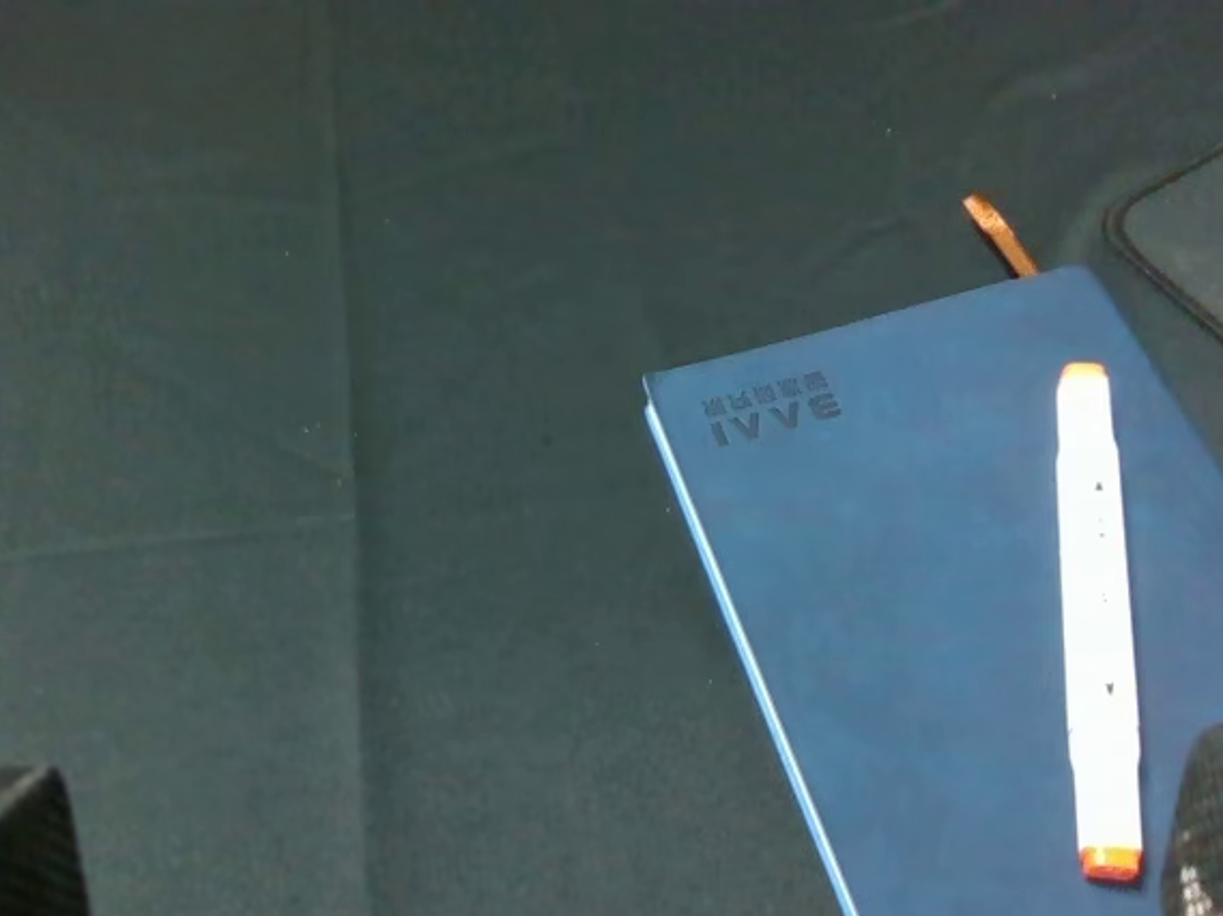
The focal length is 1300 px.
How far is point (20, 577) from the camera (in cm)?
43.6
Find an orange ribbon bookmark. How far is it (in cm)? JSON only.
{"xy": [998, 231], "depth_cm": 48.0}
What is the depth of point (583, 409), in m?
0.458
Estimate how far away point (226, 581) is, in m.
0.428
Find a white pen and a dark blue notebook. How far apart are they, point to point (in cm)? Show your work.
White pen: at (1101, 622), depth ≈ 37.7 cm
Dark blue notebook: at (884, 600), depth ≈ 38.8 cm
Offset across the image ≈ 5.9 cm
Depth offset = 38.8 − 37.7 = 1.1 cm
Distance = √(offset across the image² + depth offset²) = √(5.9² + 1.1²) = 6.0 cm
